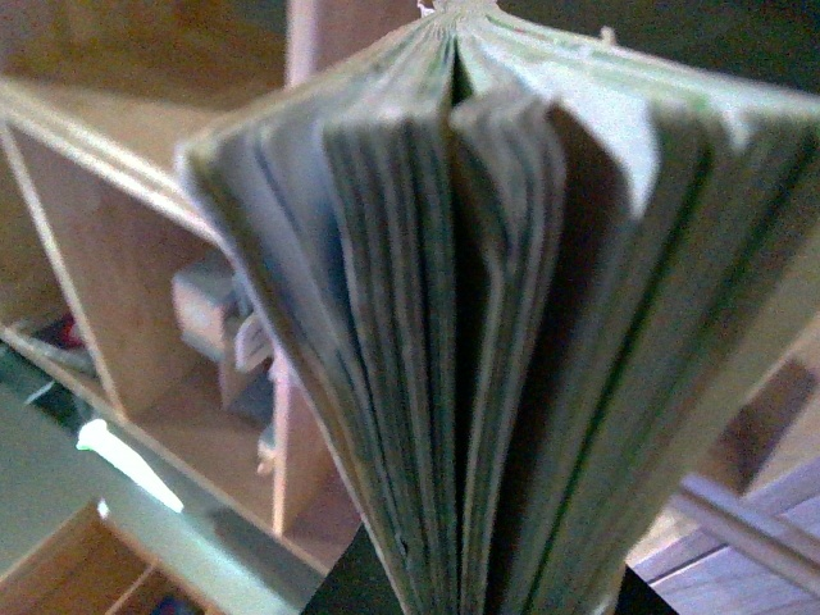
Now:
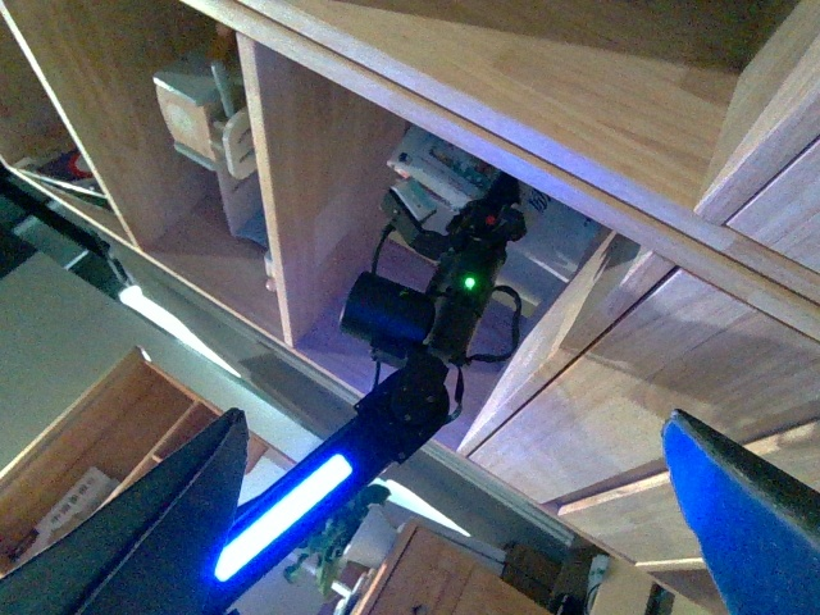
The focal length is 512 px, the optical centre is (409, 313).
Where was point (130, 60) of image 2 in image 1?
[148, 252]
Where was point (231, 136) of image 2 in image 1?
[245, 334]
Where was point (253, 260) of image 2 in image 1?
[244, 435]
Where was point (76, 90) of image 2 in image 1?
[92, 281]
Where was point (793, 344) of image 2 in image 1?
out of view
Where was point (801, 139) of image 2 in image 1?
out of view
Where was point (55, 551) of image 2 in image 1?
on the gripper
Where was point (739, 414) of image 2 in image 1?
out of view
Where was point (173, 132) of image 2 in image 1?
[183, 322]
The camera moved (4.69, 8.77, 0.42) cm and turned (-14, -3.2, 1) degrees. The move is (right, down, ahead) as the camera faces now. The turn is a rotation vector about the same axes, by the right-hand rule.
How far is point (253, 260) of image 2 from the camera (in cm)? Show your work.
Same point in image 1: (244, 435)
Lens distortion: small
Without the rotation = (244, 435) rotated by (14, 3.2, -1) degrees = (280, 309)
Disparity in y = 309 - 260 = 49 px
Pixels from centre = 309 - 313 = -4 px
Depth = (focal length · move down - pixels from centre · move ahead) / disparity = (512 · 8.77 - (-4) · 0.42) / 49 = (4490.24 - (-1.68)) / 49 = 4491.92 / 49 = 91.7 cm
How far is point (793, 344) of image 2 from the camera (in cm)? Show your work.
Same point in image 1: out of view, so can't triangulate
Depth by eye ≈ 32.1 cm
